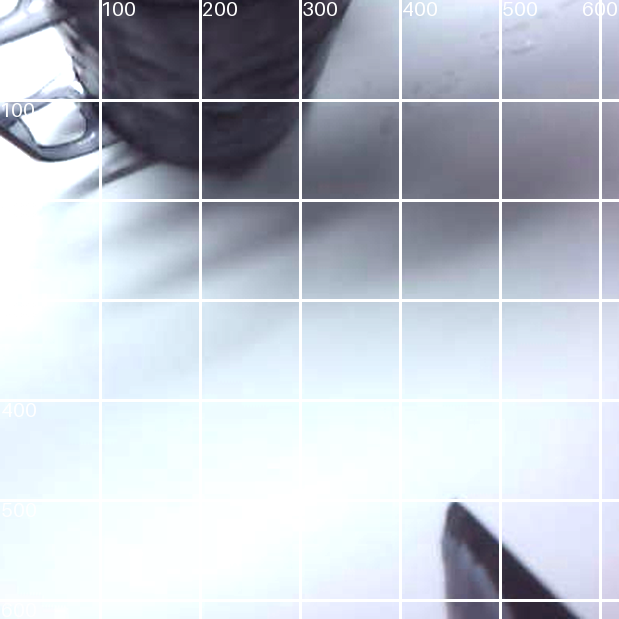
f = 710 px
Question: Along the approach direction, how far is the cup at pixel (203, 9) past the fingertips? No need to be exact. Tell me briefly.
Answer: Still 6 cm.

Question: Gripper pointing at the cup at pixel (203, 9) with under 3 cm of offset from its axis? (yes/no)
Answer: no

